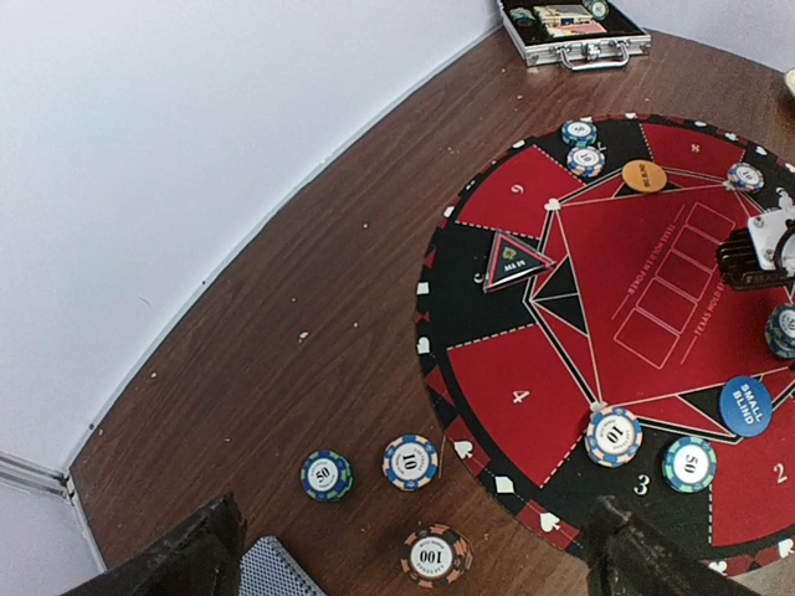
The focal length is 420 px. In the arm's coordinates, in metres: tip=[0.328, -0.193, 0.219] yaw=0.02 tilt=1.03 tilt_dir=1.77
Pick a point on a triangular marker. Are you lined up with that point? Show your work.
Triangular marker: pixel (514, 261)
Going straight down, the gripper lands at: (498, 542)
Offset right in the image ≈ 0.037 m
Offset up in the image ≈ 0.232 m
Image right, in the arm's axes = (cos(yaw), sin(yaw)) = (cos(0.02), sin(0.02)) = (1.000, 0.020)
Image up, in the arm's axes = (-sin(yaw), cos(yaw)) = (-0.020, 1.000)
Move = offset right × image right + offset up × image up = 0.037 × (1.000, 0.020) + 0.232 × (-0.020, 1.000) = (0.032, 0.233) m
Goal = tip + move = (0.328, -0.193) + (0.032, 0.233) = (0.360, 0.040) m
Distance to move = √(0.032² + 0.233²) = 0.235 m
Lined up (within 0.02 m)? 0.235 ≥ 0.02, so no
